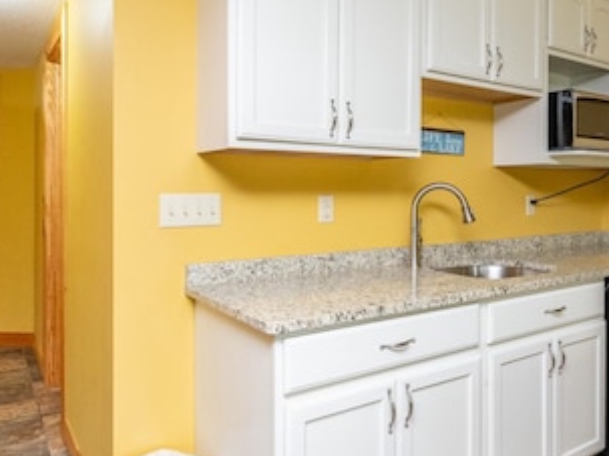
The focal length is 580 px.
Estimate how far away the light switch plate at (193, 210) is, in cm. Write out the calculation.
Edge pixels: (158, 210), (221, 210)
Real size ≈ 21.8 cm
Apparent size = 221 − 158 = 63 px
Distance from the camera = focal length × real size ÷ apparent size = 580 × 21.8 ÷ 63 = 200.7 cm
